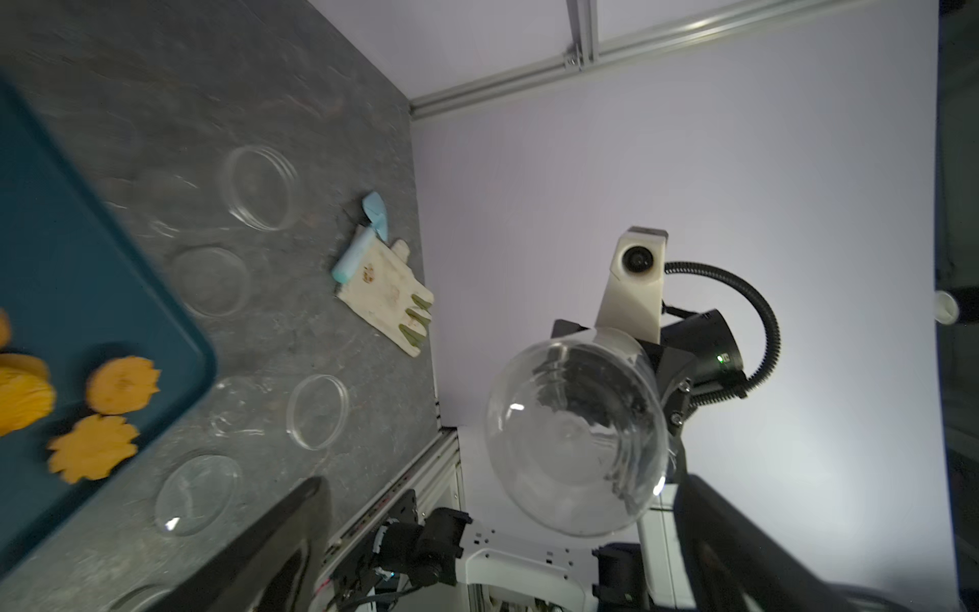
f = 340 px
The remaining forward travel before the fingers are even with the tray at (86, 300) is 16.4 centimeters.
From the hand's current position, the tray is to the left.
